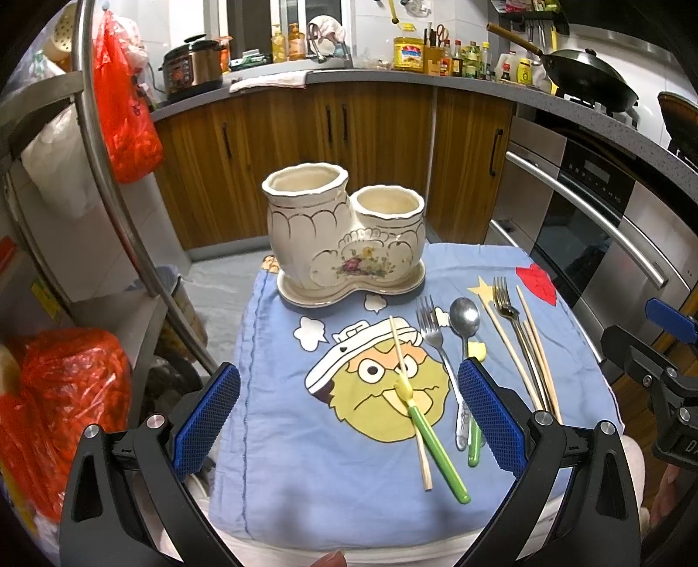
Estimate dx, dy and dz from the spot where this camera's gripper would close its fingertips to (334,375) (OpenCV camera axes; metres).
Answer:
(-0.015, 0.054, 0.131)

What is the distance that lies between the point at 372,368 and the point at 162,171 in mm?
1174

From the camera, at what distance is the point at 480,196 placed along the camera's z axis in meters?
0.768

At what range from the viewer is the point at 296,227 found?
24.1 centimetres

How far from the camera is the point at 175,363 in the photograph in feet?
2.052

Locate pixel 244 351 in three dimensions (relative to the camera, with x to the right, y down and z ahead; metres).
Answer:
(-0.117, 0.070, 0.278)

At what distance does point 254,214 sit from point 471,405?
1194 millimetres

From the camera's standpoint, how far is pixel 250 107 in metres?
0.792

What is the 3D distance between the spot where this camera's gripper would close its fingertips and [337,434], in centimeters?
13.0

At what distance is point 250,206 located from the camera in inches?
43.00

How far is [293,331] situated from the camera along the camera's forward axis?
0.302 m

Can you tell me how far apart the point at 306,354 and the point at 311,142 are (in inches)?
36.79

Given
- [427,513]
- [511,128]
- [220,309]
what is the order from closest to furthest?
1. [427,513]
2. [511,128]
3. [220,309]

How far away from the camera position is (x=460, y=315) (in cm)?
29.6

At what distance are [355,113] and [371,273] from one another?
884mm

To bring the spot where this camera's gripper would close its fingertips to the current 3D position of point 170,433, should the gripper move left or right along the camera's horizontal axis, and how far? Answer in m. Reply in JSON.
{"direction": "left", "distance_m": 0.054}

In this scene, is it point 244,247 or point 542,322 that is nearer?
point 542,322

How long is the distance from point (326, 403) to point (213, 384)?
0.557 feet

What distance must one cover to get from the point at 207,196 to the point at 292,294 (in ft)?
3.192

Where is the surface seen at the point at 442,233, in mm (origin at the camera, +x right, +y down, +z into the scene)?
(409, -241, 1120)

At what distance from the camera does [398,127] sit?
947 millimetres

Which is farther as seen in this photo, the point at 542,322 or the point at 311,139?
the point at 311,139

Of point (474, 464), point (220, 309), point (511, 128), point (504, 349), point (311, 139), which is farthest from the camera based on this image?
point (220, 309)

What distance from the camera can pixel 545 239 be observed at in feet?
1.714

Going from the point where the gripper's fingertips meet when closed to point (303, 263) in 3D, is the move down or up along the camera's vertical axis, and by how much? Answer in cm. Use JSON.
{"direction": "up", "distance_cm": 5.9}

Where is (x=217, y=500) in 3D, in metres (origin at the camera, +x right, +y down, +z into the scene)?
(-0.116, 0.186, 0.159)

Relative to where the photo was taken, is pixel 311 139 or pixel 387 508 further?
pixel 311 139
